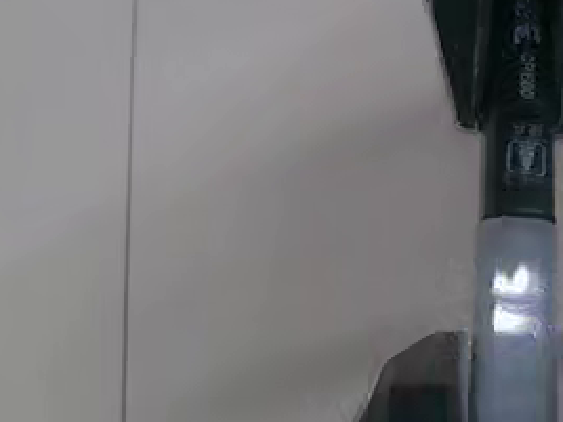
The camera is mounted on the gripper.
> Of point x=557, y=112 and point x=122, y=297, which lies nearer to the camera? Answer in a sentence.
Of the two, point x=557, y=112 and point x=122, y=297, the one nearest the camera is point x=557, y=112.
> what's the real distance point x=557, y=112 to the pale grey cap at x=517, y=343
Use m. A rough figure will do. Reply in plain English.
Straight-line distance, point x=557, y=112 to the pale grey cap at x=517, y=343: 0.03 m.
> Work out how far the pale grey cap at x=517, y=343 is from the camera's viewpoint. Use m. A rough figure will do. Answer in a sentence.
Along the camera's viewing axis, the pale grey cap at x=517, y=343 is 0.09 m out.
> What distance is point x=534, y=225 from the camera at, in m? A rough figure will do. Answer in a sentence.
From where the picture was taken, point x=534, y=225 is about 0.09 m away.
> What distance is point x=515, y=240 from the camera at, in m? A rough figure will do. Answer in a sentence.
Point x=515, y=240 sits 0.09 m from the camera.
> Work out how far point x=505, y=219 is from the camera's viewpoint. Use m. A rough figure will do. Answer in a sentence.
Point x=505, y=219 has a depth from the camera of 0.09 m.
